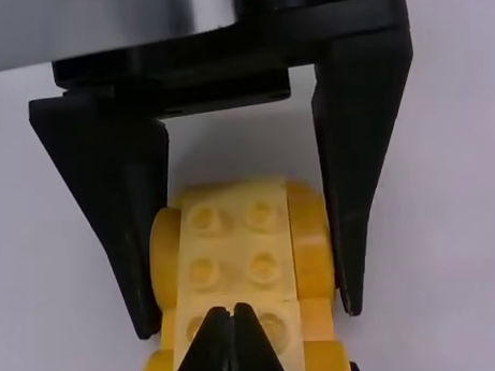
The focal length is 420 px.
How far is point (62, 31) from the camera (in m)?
0.068
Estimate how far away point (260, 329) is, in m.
0.079
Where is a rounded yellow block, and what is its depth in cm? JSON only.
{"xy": [164, 242], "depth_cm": 12.5}
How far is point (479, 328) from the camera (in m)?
0.133
